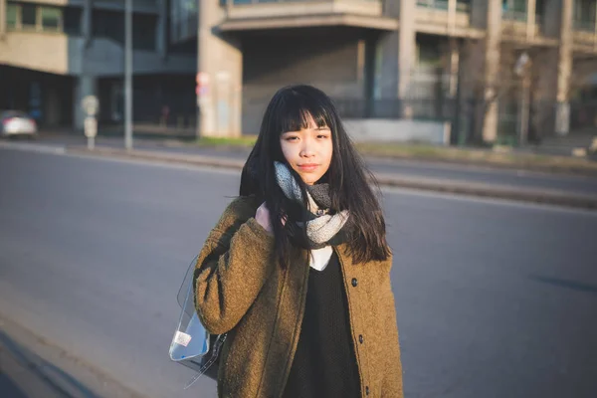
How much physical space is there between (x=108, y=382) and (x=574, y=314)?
411cm

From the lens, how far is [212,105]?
37750 millimetres

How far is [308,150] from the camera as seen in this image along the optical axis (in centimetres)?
202

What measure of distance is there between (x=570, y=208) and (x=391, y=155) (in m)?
13.6

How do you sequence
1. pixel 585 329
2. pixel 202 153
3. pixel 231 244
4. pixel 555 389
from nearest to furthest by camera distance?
pixel 231 244 → pixel 555 389 → pixel 585 329 → pixel 202 153

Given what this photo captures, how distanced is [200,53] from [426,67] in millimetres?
13083

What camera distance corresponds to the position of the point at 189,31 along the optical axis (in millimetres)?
42781

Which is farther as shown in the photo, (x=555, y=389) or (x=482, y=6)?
(x=482, y=6)

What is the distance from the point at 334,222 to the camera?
196cm

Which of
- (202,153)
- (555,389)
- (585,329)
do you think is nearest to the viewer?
(555,389)

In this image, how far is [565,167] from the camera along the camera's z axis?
21328mm

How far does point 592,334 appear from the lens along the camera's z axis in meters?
5.46

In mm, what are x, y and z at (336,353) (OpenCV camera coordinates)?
(119, 482, 2055)

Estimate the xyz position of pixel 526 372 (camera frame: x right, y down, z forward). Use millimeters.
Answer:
(1604, 1220, 4637)

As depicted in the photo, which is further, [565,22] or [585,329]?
[565,22]

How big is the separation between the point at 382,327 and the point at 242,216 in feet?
1.90

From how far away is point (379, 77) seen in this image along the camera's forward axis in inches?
1448

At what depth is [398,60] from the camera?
115 feet

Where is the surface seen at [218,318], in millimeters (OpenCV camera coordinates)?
(-243, 363, 2000)

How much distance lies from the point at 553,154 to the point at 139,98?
40208 millimetres

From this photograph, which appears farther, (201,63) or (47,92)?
(47,92)

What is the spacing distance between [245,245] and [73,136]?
4154 cm

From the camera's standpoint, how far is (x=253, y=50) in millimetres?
40875
